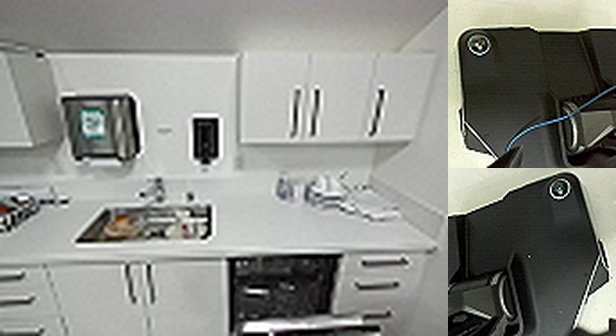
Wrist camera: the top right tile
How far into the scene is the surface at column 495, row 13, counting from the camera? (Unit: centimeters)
76.1 cm

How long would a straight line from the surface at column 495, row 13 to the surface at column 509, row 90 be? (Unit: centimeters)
48.8 cm

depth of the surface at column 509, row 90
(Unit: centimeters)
43.0 cm

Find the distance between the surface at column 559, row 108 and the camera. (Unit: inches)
15.7 in

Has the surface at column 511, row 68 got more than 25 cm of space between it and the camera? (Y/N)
Y

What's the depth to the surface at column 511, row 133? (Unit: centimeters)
40.3 cm

